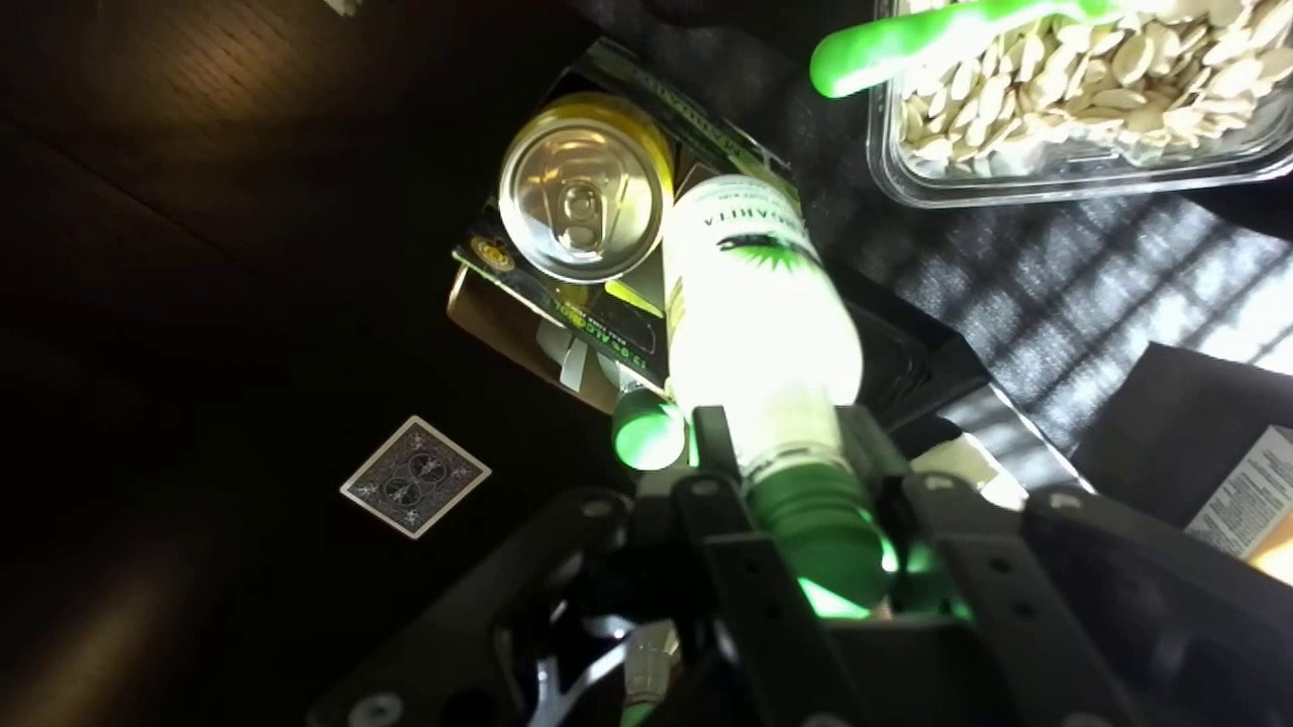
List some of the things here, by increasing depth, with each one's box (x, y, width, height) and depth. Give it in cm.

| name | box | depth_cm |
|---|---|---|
| green capped bottle | [663, 176, 227, 433] | 16.9 |
| yellow beverage can | [498, 92, 175, 192] | 23.3 |
| green capped bottle | [598, 354, 89, 118] | 26.6 |
| green plastic utensil | [810, 0, 319, 98] | 27.1 |
| black cardboard box | [447, 39, 351, 373] | 27.7 |
| pumpkin seed | [1200, 28, 51, 38] | 29.6 |
| pumpkin seed | [1207, 58, 56, 40] | 30.3 |
| pumpkin seed | [1088, 28, 39, 29] | 30.6 |
| pumpkin seed | [1111, 34, 44, 53] | 30.6 |
| pumpkin seed | [1055, 23, 38, 31] | 30.7 |
| pumpkin seed | [949, 59, 30, 42] | 31.5 |
| pumpkin seed | [978, 75, 32, 48] | 31.6 |
| pumpkin seed | [1093, 89, 54, 22] | 31.7 |
| clear plastic container | [867, 79, 426, 129] | 31.7 |
| pumpkin seed | [912, 135, 41, 27] | 32.7 |
| black cardboard box | [1073, 344, 220, 239] | 46.9 |
| playing card | [340, 416, 151, 122] | 50.2 |

